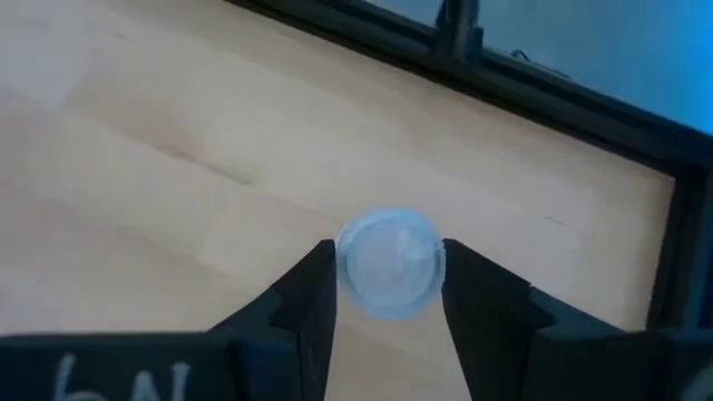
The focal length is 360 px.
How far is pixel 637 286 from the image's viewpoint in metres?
0.20

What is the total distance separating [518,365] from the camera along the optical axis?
0.06m

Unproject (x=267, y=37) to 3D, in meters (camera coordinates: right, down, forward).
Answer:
(-0.053, -0.100, 0.219)

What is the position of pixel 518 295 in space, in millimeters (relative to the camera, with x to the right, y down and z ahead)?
(34, 19, 74)

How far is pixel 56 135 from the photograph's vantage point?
199 millimetres

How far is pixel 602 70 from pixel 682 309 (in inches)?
5.58

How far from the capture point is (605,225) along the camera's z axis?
204 mm

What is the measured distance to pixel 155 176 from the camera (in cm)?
19.7

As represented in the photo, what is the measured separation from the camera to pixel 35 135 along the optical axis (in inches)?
7.82

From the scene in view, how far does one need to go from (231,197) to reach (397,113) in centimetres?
10.6

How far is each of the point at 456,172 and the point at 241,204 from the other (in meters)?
0.12

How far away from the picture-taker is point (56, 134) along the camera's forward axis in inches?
7.85

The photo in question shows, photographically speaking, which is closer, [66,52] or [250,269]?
[250,269]

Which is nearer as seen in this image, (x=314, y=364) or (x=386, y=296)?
(x=314, y=364)

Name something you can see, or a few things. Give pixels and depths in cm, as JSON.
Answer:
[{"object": "translucent bottle", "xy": [389, 264], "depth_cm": 10.4}]

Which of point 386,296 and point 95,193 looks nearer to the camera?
point 386,296

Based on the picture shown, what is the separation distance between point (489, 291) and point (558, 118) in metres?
0.17

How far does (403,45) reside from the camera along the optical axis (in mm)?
206
